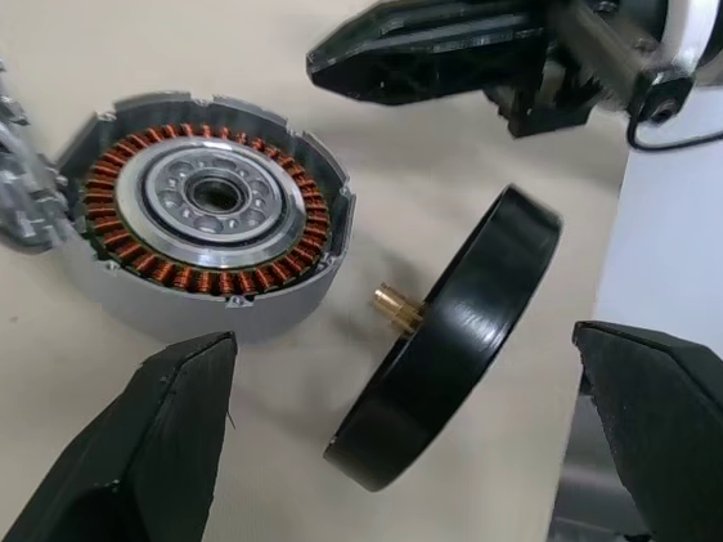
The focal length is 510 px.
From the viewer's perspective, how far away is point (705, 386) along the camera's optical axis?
0.07 m

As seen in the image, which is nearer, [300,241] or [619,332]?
[619,332]

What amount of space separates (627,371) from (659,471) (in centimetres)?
1.7

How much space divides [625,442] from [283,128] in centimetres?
13.3

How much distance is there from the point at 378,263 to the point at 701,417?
128mm

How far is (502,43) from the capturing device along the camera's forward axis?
148 millimetres

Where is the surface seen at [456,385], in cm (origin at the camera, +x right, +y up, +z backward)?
(1.9, -2.4, -10.4)

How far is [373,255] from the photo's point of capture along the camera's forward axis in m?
0.19

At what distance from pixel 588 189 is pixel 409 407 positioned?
8.36 inches

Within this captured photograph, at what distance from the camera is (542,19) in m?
0.15

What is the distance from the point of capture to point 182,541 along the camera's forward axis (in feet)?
0.23

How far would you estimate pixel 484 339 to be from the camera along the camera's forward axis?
0.347ft

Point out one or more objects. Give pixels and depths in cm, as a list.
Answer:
- spoked rotor (447, 339): 10.5 cm

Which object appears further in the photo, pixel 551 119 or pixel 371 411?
pixel 551 119

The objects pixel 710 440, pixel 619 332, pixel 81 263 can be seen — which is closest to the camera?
pixel 710 440

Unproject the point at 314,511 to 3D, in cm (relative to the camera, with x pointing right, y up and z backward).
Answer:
(-1.2, -6.1, -12.6)

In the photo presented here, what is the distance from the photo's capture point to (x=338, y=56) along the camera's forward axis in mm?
148

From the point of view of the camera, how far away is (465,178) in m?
0.24
